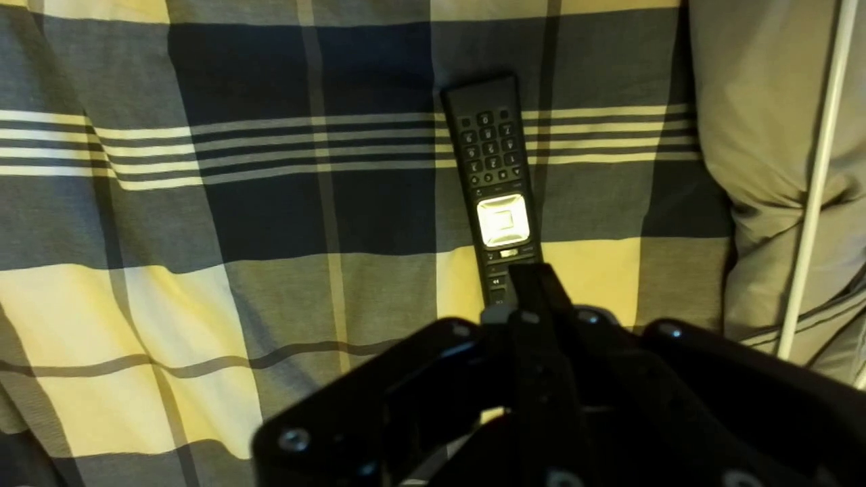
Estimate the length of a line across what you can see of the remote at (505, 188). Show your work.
Actual size ≈ 4.6 cm
Opposite edges: (464, 197), (529, 184)
Size in the image = sqrt((529 - 464)^2 + (197 - 184)^2) = 66 px
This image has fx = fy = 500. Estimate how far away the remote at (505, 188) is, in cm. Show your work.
Distance = focal length * actual size / size in the image = 500 * 4.6 / 66 = 34.8 cm
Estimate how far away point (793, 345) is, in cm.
32.2
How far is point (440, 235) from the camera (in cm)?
36.5
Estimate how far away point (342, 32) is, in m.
0.314
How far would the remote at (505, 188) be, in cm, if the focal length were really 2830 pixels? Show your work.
Distance = focal length * actual size / size in the image = 2830 * 4.6 / 66 = 197.2 cm
